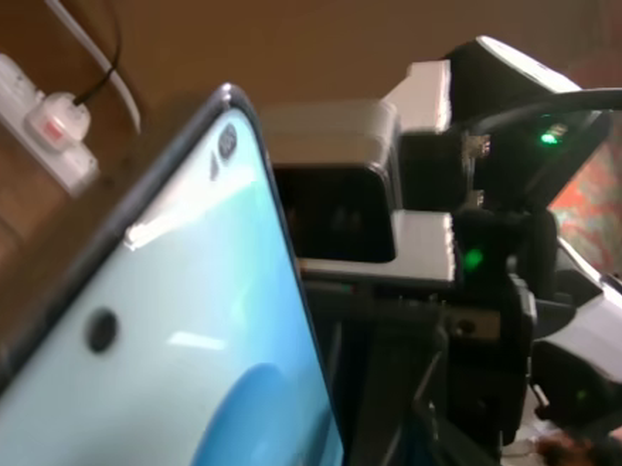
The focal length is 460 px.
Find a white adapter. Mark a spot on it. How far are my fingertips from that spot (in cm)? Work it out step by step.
Where the fingertips would meet: at (292, 418), depth ≈ 9.5 cm
White adapter: at (33, 112), depth ≈ 44.8 cm
Ahead = object depth - fingertip depth = 44.8 - 9.5 = 35.3 cm
Right of the fingertips ≈ -25.8 cm
Down from the fingertips ≈ -17.5 cm
Straight-line distance = √(ahead² + right² + down²) = √(35.3² + (-25.8)² + (-17.5)²) = 47.1 cm
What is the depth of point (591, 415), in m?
0.393
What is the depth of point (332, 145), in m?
0.110
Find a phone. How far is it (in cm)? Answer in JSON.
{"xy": [162, 411], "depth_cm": 6.0}
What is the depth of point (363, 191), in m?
0.113
